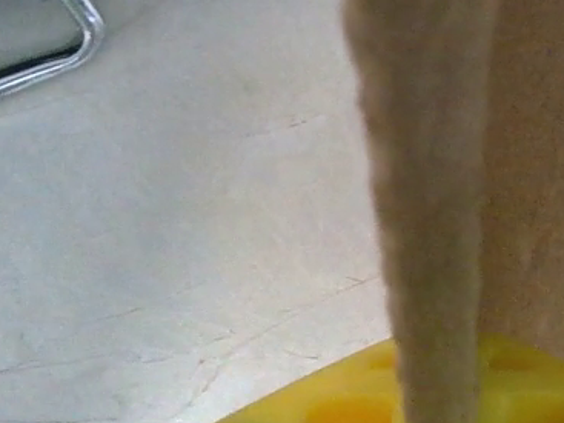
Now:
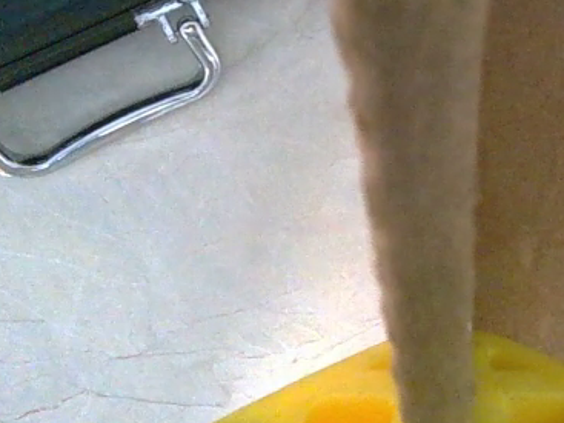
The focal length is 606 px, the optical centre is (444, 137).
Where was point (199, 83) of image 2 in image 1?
[76, 49]
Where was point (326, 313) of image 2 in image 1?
[236, 306]
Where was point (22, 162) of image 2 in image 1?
out of view
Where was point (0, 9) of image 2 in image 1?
out of view
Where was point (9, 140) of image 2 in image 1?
out of view
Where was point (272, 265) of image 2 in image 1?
[172, 257]
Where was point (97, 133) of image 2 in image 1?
out of view
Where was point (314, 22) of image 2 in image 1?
out of view
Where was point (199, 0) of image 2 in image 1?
out of view
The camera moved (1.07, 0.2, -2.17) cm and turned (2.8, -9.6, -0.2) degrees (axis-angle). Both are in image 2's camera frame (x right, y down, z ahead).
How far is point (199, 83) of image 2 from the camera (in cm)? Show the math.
In image 1: (76, 49)
Lens distortion: small
Without the rotation = (76, 49) rotated by (-2.8, 9.6, 0.2) degrees = (205, 84)
Disparity in x = 205 - 199 = 6 px, too small to triangulate
Depth by eye ≈ 27.4 cm
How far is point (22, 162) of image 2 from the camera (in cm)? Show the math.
In image 1: out of view, so can't triangulate
Depth by eye ≈ 25.7 cm
